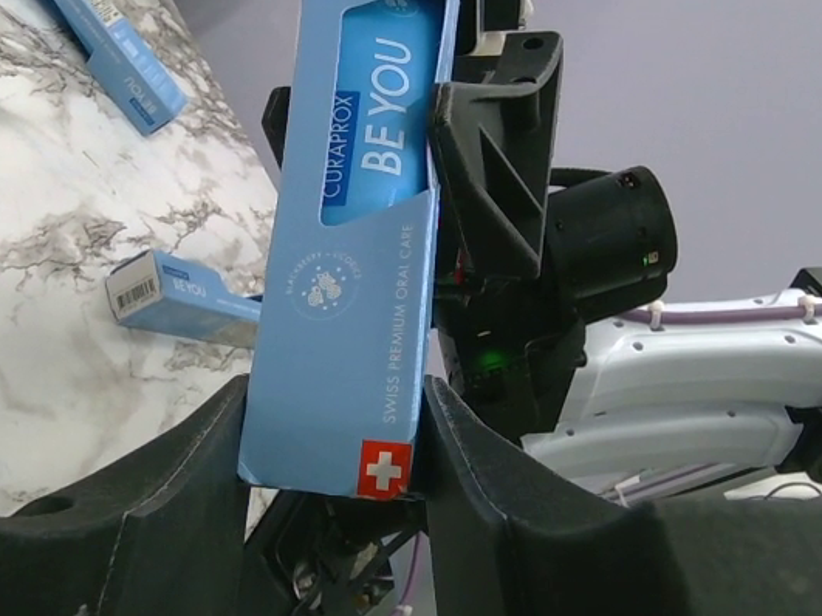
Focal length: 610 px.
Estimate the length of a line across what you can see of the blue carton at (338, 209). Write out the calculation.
Real span ≈ 3.5 cm
Edges: (278, 201), (436, 222)
Span in pixels = √((436 − 278)² + (222 − 201)²) = 159 px
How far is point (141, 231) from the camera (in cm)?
41.1
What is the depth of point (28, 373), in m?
0.281
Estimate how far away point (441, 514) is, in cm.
7.0
